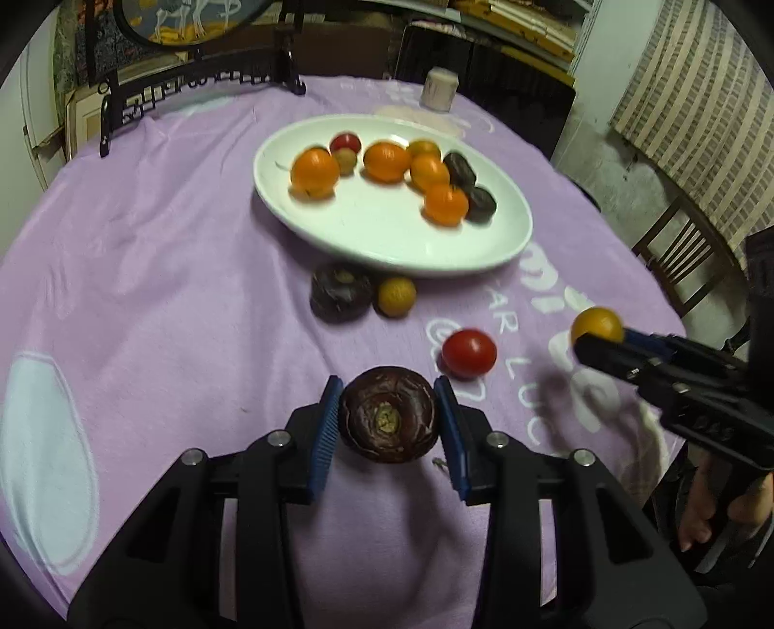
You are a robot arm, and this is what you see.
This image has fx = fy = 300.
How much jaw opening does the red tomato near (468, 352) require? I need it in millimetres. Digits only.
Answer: 30
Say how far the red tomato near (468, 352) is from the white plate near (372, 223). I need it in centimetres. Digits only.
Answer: 12.9
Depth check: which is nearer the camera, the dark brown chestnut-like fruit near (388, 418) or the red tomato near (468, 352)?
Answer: dark brown chestnut-like fruit
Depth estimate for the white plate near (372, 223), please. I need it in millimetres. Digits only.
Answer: 231
